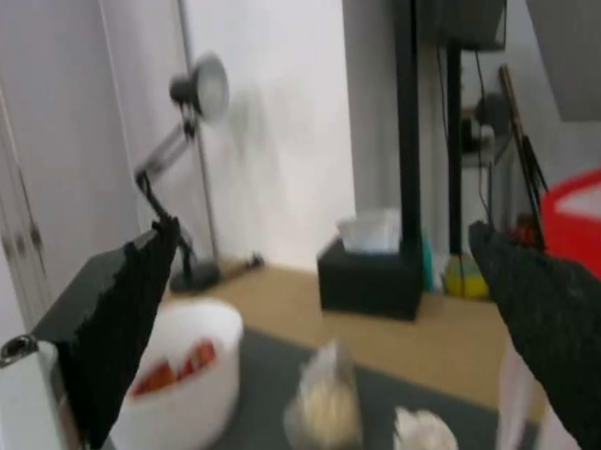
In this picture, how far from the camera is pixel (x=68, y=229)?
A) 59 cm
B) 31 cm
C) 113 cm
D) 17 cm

C)

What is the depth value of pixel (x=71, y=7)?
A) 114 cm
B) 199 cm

A)

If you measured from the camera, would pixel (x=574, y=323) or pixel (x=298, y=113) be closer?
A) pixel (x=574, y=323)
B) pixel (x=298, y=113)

A)

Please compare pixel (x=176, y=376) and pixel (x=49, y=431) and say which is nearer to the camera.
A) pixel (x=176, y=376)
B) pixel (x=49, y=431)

B)

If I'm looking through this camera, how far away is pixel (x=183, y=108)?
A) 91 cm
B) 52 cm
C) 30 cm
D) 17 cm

A)

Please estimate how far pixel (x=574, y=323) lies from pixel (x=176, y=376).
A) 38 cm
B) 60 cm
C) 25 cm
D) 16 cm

B)

